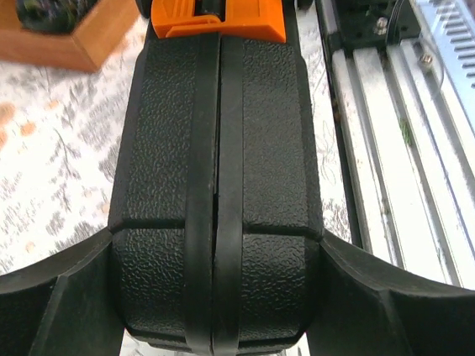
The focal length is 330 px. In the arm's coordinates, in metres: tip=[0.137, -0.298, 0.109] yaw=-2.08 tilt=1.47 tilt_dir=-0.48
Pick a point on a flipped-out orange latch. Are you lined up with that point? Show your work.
Flipped-out orange latch: at (235, 4)
Spot straight below the gripper: (215, 217)
Offset right in the image: about 0.022 m
Offset up in the image: about 0.058 m
Image right, in the arm's axes = (cos(yaw), sin(yaw)) = (cos(-2.08), sin(-2.08)) = (-0.487, -0.873)
Image up, in the arm's axes = (-sin(yaw), cos(yaw)) = (0.873, -0.487)
Move = offset right * image right + offset up * image up = 0.022 * (-0.487, -0.873) + 0.058 * (0.873, -0.487) = (0.040, -0.047) m
Target = tip + move = (0.137, -0.298) + (0.040, -0.047) = (0.177, -0.345) m
Distance to move = sqrt(0.040^2 + (-0.047)^2) = 0.062 m
Lined up (within 0.02 m)? 0.062 >= 0.02, so no
